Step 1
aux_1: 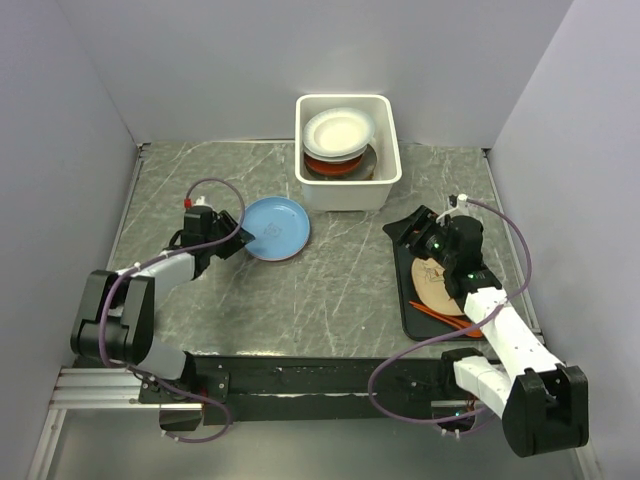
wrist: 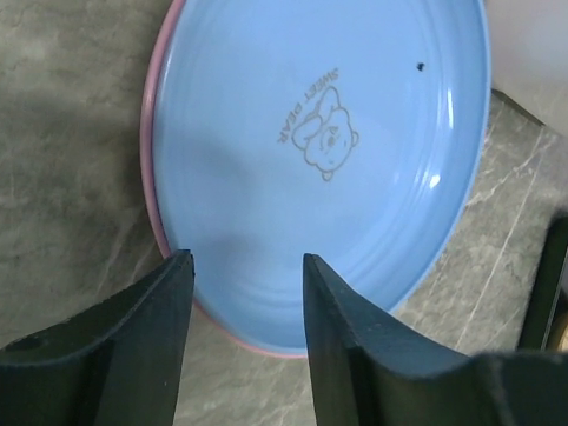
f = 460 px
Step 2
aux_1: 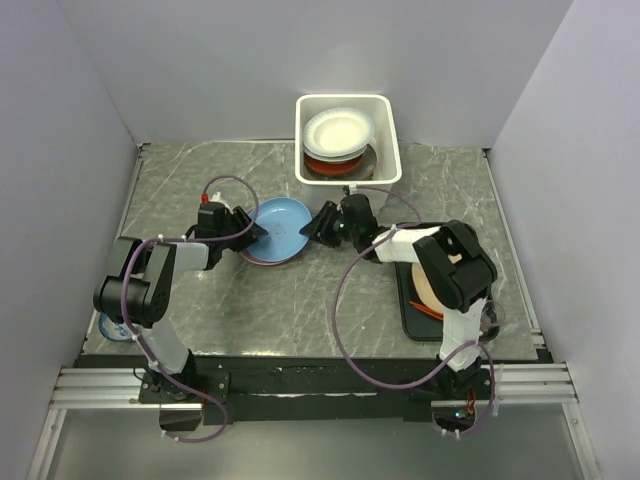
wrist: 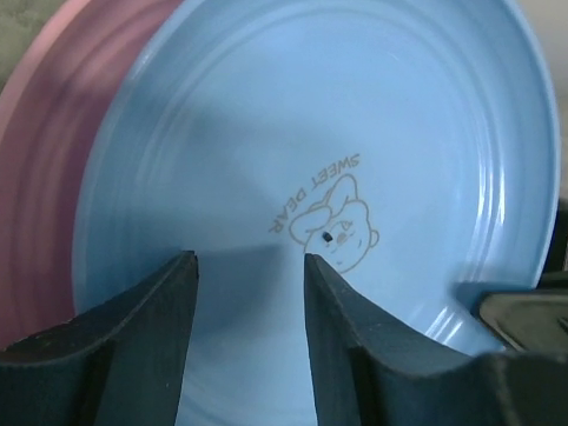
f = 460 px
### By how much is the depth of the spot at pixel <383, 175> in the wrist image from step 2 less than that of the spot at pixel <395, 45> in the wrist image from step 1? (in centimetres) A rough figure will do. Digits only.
4

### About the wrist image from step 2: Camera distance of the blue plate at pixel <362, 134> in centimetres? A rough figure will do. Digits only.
18

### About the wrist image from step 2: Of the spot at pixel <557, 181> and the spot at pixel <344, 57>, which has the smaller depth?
spot at pixel <344, 57>

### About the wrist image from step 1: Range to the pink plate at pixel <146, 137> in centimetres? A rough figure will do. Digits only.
15

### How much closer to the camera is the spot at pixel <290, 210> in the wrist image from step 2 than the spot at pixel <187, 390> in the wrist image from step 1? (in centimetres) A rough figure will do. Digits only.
4

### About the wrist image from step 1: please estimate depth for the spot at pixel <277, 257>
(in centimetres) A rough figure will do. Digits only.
21

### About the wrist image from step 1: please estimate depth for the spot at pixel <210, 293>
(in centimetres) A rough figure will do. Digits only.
18

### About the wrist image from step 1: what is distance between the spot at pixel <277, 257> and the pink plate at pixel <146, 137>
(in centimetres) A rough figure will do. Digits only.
9

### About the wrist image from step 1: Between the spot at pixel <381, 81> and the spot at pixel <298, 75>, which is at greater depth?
spot at pixel <381, 81>

